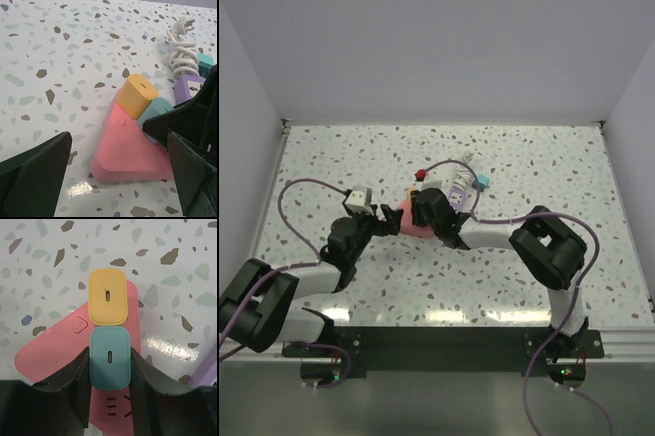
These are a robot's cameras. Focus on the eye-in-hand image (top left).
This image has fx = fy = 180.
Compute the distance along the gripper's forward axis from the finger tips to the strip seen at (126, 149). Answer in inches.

0.9 inches

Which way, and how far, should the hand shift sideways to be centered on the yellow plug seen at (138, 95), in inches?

right 0.8 inches

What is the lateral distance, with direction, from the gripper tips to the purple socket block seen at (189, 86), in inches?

right 4.4 inches

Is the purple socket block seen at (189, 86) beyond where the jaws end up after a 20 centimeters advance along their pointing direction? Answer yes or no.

no

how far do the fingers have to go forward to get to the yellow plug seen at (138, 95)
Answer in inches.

2.8 inches

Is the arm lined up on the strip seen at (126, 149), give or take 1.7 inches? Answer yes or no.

no

